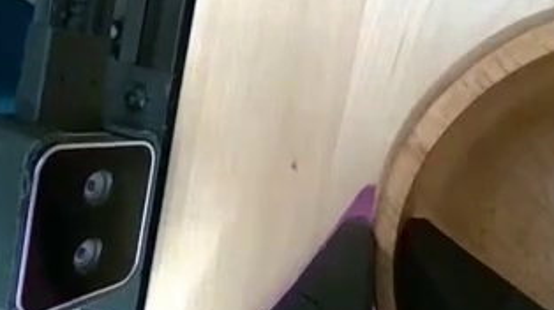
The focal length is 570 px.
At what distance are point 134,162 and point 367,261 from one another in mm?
93

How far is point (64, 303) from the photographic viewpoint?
0.489 feet

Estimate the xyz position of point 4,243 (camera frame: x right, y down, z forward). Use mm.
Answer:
(-60, 20, 135)

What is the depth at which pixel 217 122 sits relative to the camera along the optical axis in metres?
0.173

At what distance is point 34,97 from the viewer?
5.57 inches

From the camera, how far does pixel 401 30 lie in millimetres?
152

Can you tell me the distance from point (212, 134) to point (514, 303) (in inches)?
4.66

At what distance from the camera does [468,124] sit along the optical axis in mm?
111

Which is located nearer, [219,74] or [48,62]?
[48,62]

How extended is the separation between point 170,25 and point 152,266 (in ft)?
0.245

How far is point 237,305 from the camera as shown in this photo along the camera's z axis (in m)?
0.175

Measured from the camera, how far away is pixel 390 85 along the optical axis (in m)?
0.154

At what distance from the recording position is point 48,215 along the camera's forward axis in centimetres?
13.8

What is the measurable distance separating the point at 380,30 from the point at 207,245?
8.2 cm

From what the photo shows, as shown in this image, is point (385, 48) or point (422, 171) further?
point (385, 48)

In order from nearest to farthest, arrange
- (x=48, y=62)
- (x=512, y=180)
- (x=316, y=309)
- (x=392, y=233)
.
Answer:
(x=316, y=309), (x=392, y=233), (x=512, y=180), (x=48, y=62)

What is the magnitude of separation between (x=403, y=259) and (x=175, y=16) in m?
0.113

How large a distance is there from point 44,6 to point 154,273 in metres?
0.086

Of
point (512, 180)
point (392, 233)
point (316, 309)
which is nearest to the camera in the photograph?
point (316, 309)

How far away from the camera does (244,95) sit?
16.9cm

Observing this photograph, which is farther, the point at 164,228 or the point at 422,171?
the point at 164,228

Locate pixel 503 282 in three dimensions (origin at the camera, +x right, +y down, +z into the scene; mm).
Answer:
(31, 17, 75)

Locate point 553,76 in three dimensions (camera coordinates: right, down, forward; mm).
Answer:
(53, -15, 104)
